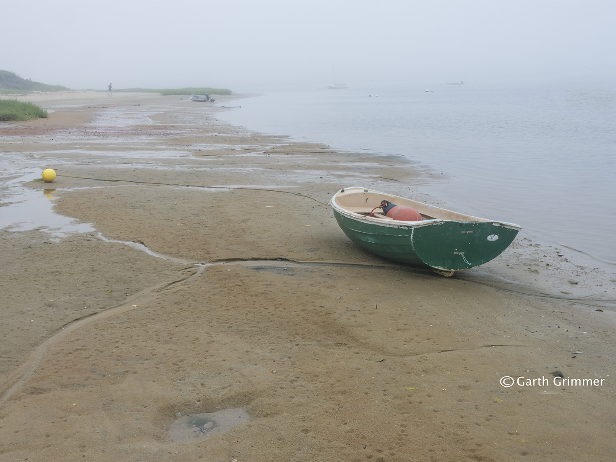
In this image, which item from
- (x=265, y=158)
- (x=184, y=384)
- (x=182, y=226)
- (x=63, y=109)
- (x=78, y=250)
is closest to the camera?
(x=184, y=384)

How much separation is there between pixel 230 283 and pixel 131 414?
2.80m

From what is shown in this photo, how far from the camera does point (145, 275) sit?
6.63 m

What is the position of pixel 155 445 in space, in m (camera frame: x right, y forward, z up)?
(-1.12, 3.46, -1.57)

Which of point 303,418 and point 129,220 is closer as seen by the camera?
point 303,418

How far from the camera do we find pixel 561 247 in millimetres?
9037

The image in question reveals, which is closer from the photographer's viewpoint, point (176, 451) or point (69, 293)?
point (176, 451)

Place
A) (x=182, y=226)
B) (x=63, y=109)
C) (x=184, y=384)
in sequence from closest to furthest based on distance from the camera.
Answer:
(x=184, y=384) → (x=182, y=226) → (x=63, y=109)

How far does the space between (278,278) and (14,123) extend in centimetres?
2631

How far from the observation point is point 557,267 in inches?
312

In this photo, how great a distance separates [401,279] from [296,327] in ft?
6.83

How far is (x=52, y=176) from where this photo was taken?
12032 mm

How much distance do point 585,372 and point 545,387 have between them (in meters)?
0.65

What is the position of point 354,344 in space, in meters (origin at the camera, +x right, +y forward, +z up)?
(0.48, 4.95, -1.18)

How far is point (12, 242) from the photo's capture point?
25.1 feet

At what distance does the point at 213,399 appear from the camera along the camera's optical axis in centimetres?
402

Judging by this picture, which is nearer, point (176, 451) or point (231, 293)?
point (176, 451)

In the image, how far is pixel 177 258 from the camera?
7.33m

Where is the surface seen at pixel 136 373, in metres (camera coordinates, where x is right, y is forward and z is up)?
(-1.58, 4.33, -1.31)

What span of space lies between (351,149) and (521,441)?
19148 mm

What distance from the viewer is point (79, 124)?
28.2m

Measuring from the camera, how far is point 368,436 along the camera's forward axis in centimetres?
361

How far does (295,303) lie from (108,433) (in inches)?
109
